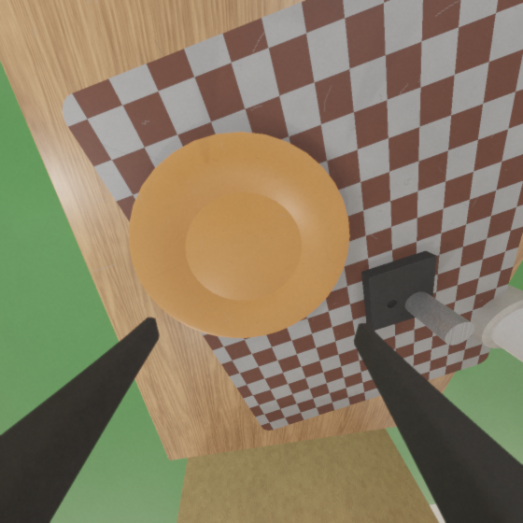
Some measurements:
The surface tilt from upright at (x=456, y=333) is 90°.
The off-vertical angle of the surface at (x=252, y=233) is 90°.
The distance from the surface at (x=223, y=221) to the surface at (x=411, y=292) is 229 mm.
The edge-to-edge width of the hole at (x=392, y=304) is 12 mm.
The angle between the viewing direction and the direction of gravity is 26°.
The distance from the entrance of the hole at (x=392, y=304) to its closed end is 5 mm.
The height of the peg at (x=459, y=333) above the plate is 52 mm.
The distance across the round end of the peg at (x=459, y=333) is 30 mm.
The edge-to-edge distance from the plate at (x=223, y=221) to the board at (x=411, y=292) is 35 mm.
